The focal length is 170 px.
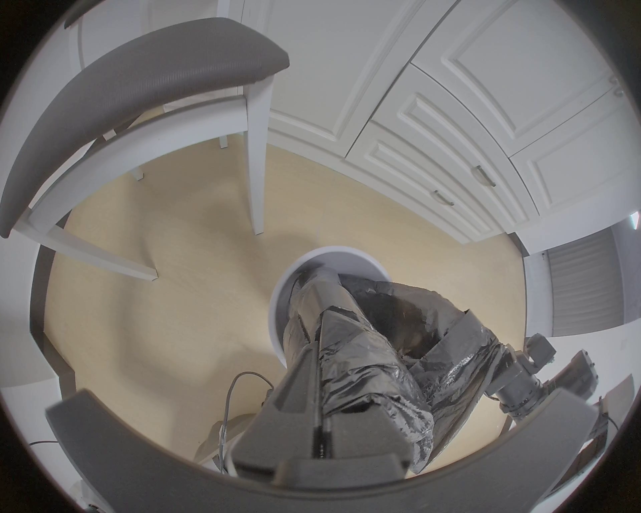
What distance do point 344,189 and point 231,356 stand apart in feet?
2.16

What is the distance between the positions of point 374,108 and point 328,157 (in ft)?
0.82

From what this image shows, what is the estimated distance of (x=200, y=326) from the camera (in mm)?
382

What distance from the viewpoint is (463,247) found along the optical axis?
80.8cm

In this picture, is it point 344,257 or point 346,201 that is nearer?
point 344,257

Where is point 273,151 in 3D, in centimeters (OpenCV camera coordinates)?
(-17.5, -39.6, 57.4)

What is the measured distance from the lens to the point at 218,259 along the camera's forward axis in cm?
43.7

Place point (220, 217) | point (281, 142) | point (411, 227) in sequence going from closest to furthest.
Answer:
point (220, 217) < point (281, 142) < point (411, 227)

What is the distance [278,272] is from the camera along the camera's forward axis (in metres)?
0.48

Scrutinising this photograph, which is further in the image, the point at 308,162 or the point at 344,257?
the point at 308,162

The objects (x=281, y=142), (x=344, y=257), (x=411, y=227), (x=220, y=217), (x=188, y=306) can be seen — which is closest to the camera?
(x=344, y=257)

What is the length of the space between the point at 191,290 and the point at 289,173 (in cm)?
48.5

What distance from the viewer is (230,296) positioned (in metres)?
0.43

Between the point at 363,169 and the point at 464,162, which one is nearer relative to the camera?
the point at 464,162

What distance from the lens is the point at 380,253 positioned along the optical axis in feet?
1.98

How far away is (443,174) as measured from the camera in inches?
18.42

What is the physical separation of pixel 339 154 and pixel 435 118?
32.5 centimetres

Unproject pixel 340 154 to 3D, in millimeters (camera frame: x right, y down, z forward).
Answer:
(69, -355, 544)

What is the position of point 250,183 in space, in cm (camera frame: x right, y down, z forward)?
(-11.6, -12.4, 26.4)

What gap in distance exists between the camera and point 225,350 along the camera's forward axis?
0.39 m

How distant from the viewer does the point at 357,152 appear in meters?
0.51

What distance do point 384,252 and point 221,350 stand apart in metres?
0.60

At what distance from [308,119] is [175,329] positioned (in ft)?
2.33
